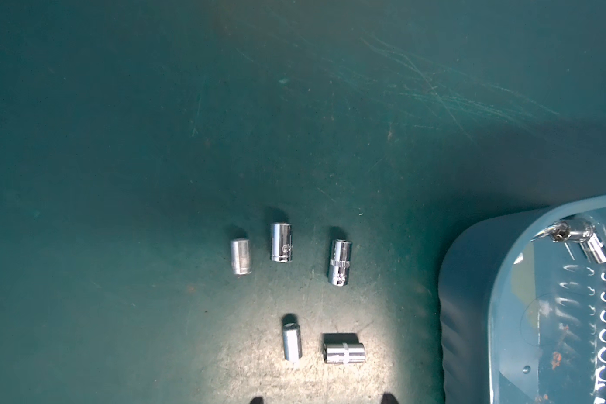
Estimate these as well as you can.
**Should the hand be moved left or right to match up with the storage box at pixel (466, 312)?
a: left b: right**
b

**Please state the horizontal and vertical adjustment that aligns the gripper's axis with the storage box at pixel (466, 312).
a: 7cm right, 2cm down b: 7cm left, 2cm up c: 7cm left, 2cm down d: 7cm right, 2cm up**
a

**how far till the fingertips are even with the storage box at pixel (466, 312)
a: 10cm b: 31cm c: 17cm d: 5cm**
d

